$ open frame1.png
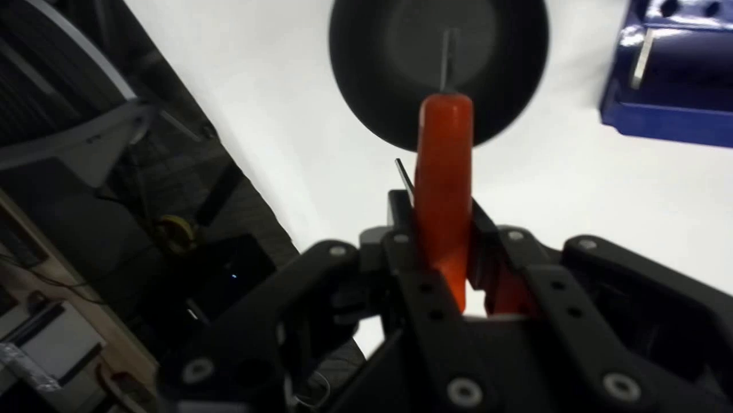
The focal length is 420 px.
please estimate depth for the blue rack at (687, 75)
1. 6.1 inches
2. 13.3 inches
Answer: 2
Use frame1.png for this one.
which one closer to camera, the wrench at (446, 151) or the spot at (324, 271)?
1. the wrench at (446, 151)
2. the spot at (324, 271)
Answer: 2
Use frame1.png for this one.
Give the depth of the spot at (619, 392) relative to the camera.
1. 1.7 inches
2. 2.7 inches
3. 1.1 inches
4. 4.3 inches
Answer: 2
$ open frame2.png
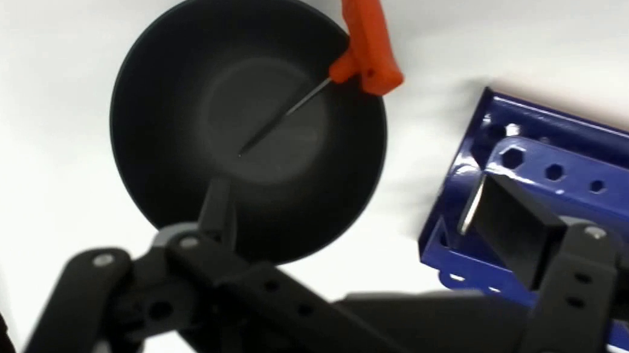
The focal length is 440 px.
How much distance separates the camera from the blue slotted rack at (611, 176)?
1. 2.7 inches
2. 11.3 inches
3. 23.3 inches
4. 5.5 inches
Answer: 2
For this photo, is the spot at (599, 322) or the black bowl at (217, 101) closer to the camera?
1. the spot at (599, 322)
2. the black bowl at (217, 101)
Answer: 1
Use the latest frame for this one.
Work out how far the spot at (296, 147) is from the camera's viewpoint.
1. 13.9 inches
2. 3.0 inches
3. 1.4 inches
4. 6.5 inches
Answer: 1
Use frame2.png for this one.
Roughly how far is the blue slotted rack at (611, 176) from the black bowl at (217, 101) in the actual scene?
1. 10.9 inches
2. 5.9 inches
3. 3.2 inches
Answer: 1
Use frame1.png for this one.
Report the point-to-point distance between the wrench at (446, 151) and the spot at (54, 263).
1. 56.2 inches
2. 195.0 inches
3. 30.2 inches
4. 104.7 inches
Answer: 1
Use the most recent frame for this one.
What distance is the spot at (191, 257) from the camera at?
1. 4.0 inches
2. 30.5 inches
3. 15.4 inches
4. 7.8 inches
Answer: 1
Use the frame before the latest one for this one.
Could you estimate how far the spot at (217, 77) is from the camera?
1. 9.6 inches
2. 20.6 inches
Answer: 2
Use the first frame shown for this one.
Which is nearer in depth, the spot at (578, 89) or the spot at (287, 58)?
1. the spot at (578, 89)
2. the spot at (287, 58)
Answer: 1
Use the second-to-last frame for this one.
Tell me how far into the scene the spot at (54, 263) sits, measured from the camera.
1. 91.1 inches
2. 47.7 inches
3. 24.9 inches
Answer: 2
